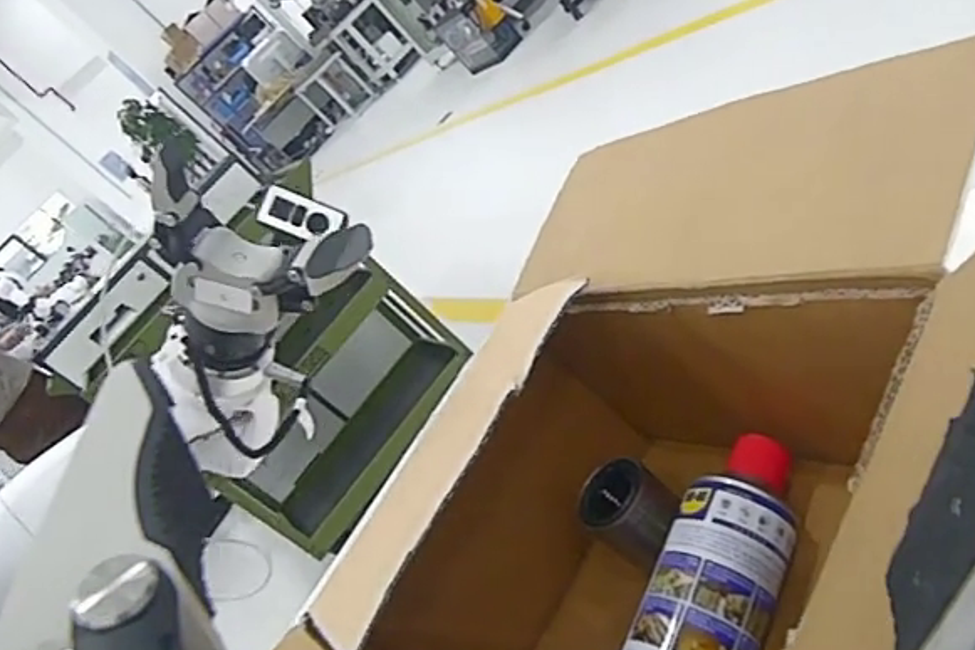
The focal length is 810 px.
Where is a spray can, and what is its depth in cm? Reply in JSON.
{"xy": [693, 642], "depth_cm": 39.1}
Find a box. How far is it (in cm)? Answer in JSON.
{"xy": [754, 204], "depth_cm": 39.2}
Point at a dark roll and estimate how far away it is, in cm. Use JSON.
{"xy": [620, 492], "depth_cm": 49.0}
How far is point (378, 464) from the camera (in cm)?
179.2
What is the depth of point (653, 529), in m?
0.467
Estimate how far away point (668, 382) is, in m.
0.489
